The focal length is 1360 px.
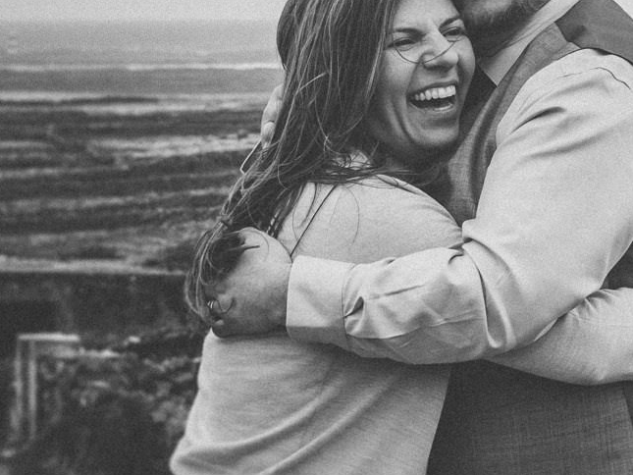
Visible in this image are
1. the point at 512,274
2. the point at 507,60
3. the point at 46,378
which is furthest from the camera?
the point at 46,378

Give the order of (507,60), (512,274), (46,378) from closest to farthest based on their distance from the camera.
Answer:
(512,274) → (507,60) → (46,378)

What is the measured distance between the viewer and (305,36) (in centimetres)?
260

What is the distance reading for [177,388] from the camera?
8.82 metres

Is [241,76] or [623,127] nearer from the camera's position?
[623,127]

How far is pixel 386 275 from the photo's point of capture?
2337 millimetres

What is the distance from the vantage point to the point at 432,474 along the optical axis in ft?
8.87

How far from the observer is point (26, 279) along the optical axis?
985cm

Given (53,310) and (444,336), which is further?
(53,310)

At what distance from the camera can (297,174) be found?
8.50ft

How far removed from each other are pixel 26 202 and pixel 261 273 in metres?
8.37

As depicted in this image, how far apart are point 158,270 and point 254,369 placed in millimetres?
7008

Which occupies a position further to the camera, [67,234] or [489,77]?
[67,234]

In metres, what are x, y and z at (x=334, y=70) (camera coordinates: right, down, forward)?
(0.03, -0.31, 2.56)

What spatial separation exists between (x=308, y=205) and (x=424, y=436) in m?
0.47

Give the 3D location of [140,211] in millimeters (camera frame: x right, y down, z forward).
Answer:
(-1248, -193, 9923)

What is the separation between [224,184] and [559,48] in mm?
7204

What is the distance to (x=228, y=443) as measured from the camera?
2.59 metres

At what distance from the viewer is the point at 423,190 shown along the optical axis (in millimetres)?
2664

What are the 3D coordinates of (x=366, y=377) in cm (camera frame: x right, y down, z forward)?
(9, 25, 250)

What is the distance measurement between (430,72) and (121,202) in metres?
7.72

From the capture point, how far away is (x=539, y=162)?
2.37 metres

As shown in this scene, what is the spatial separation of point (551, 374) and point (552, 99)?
1.63ft
